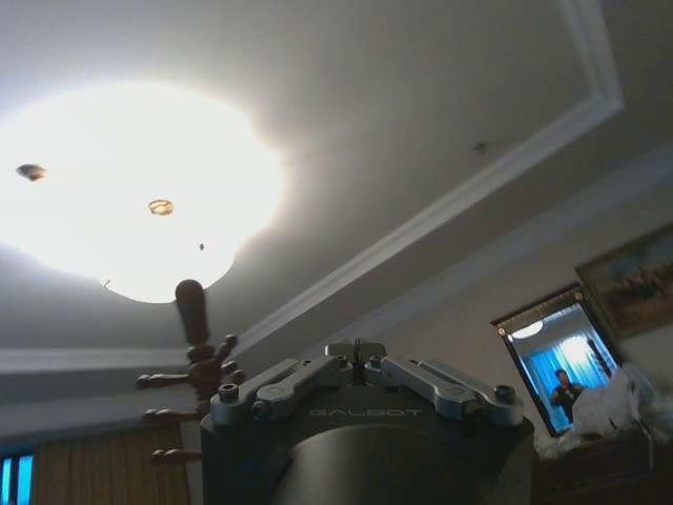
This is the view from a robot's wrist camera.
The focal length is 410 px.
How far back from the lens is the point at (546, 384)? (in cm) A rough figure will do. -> 323 centimetres
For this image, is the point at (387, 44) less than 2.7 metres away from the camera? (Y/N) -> Y
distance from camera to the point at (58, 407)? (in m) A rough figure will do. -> 3.87 metres
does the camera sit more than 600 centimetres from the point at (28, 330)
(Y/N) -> N
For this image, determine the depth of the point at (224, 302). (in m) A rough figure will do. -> 3.33 metres
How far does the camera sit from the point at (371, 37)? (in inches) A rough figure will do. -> 65 inches
